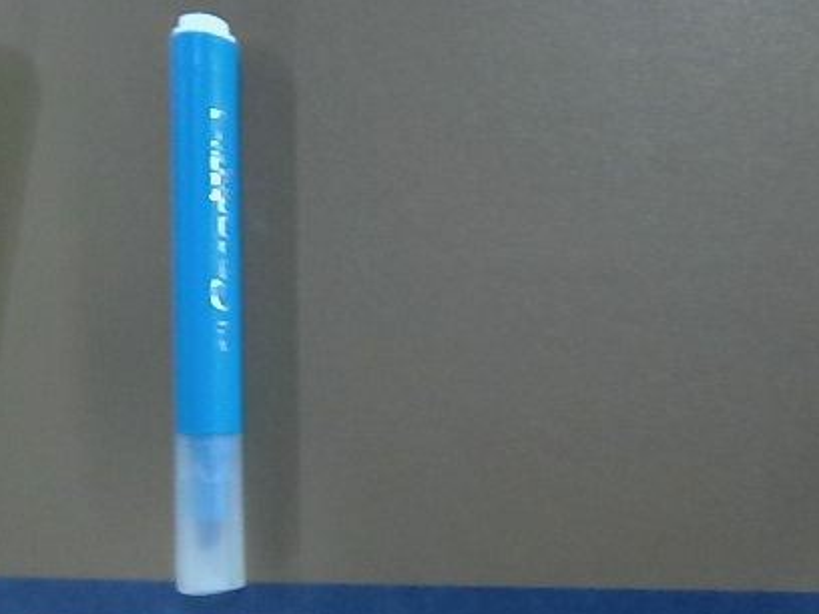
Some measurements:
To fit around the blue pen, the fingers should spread 0.014 m.
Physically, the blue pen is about 0.133 m in length.
